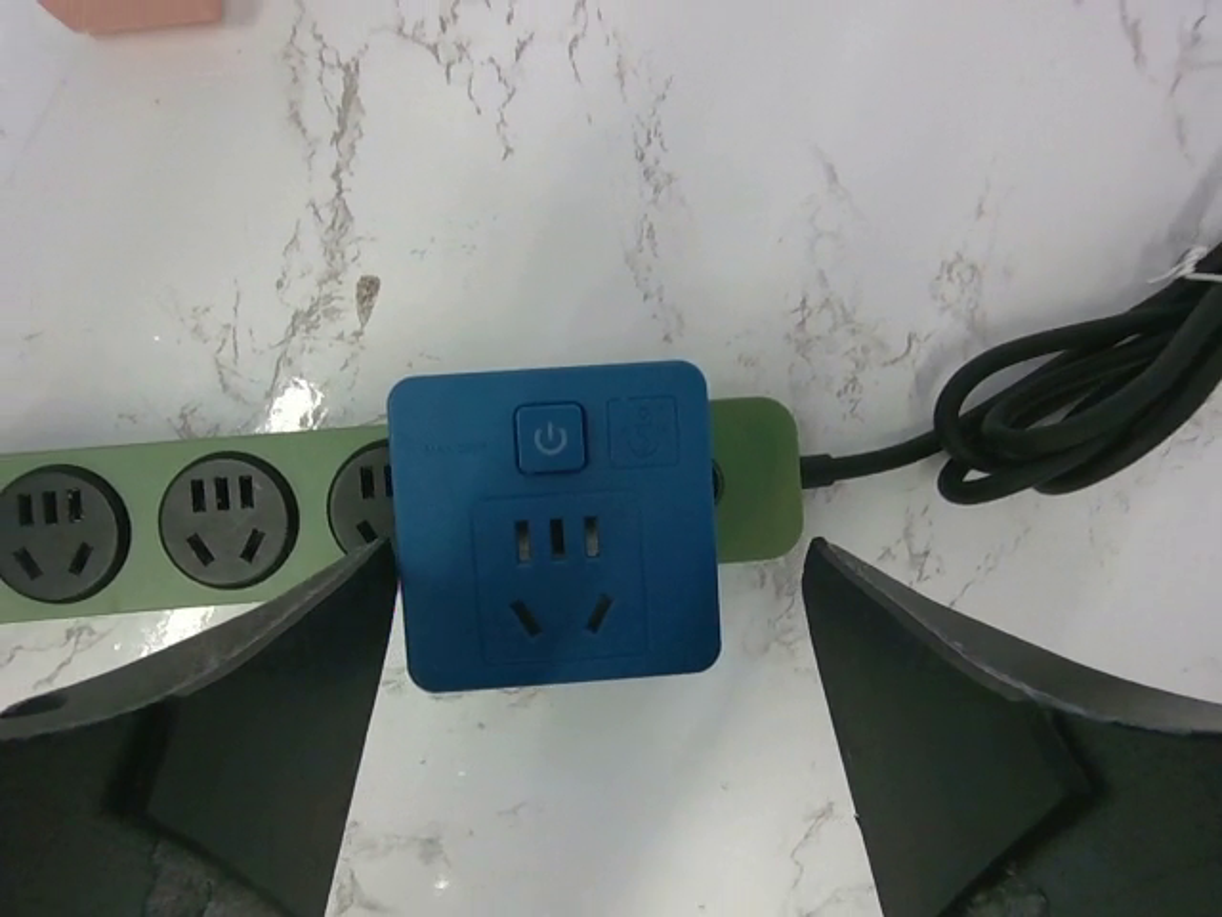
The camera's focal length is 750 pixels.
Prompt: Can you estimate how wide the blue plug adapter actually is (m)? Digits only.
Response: 0.06

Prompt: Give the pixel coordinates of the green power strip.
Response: (191, 520)

